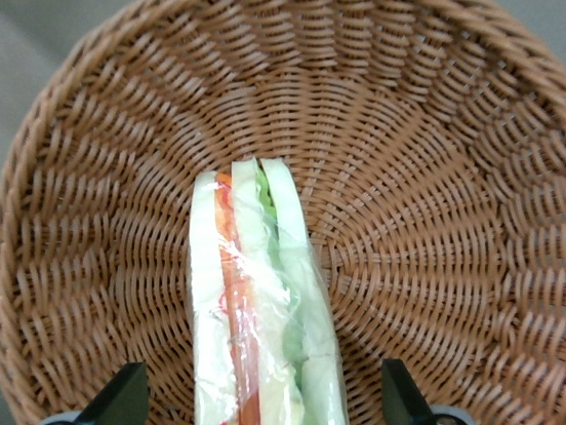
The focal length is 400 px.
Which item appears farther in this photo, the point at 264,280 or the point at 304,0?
the point at 304,0

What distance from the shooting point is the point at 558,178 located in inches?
7.06

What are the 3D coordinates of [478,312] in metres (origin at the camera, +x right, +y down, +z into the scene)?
(0.104, 0.053, 0.208)

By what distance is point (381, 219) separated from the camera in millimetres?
214

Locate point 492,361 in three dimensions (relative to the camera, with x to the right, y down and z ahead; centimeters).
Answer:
(11.0, 7.8, 20.3)

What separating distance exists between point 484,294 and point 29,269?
233 mm

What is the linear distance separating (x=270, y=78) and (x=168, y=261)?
0.117 metres

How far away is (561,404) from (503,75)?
149 millimetres

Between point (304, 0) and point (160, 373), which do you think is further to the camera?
point (160, 373)

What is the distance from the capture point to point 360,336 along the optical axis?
216 mm

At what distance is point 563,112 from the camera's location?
0.548 feet

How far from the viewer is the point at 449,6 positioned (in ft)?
0.565

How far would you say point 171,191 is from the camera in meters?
0.226

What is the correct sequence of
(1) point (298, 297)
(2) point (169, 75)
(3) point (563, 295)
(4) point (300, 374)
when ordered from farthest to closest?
(2) point (169, 75)
(3) point (563, 295)
(1) point (298, 297)
(4) point (300, 374)

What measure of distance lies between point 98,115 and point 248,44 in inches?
3.33

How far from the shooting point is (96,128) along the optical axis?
206 mm

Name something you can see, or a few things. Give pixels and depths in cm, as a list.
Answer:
- basket (453,154): 21.4 cm
- sandwich (265,322): 13.6 cm

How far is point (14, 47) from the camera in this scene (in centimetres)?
25.2
